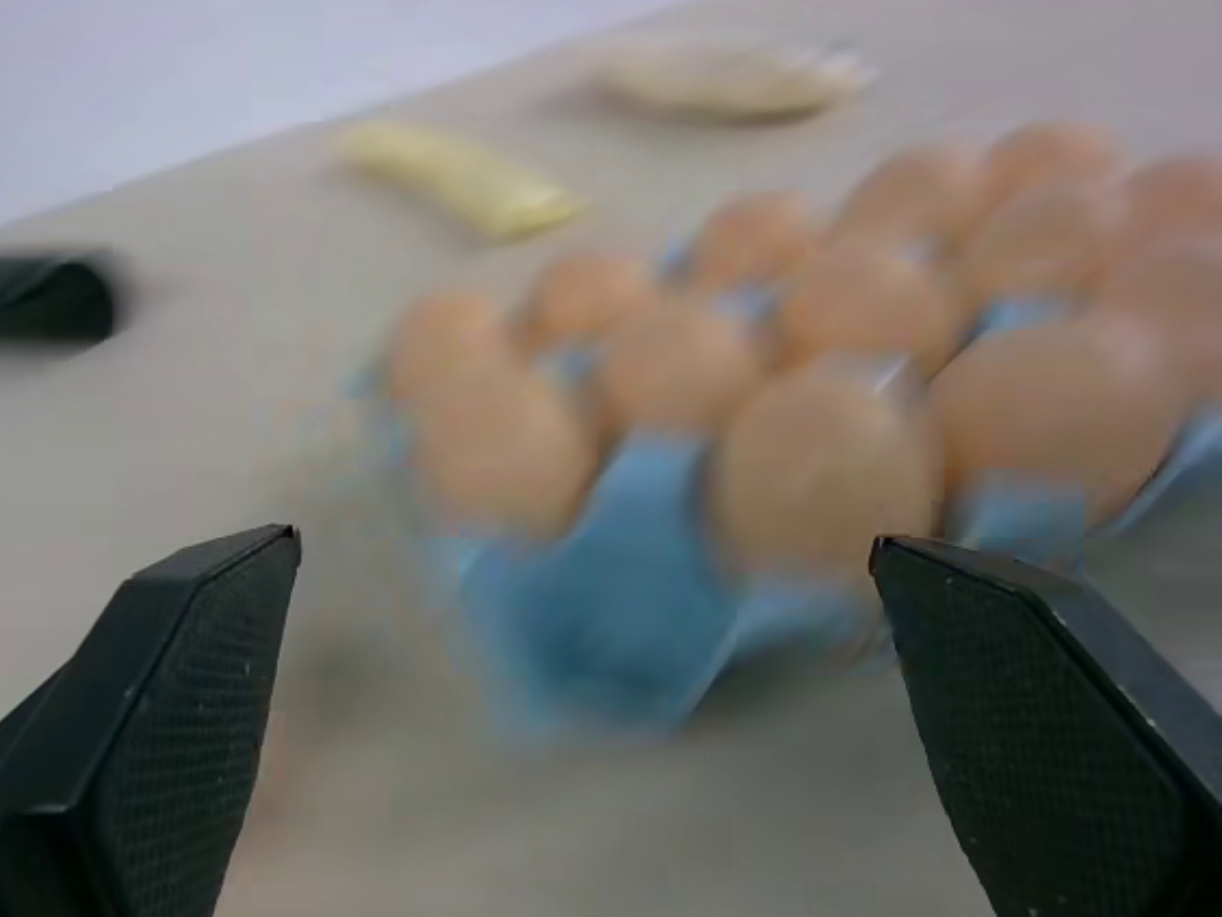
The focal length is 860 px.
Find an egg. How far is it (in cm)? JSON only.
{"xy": [824, 465], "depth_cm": 13.6}
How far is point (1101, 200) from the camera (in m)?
0.178
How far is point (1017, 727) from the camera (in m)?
0.073
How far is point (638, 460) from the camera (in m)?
0.155
